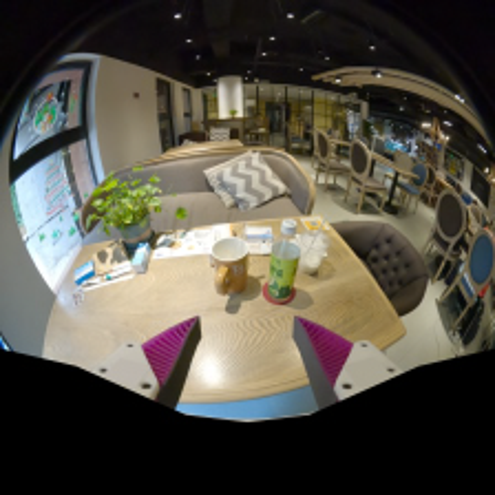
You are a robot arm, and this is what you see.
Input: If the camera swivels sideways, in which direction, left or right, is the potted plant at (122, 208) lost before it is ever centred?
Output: right
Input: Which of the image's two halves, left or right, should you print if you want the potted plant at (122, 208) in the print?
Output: left
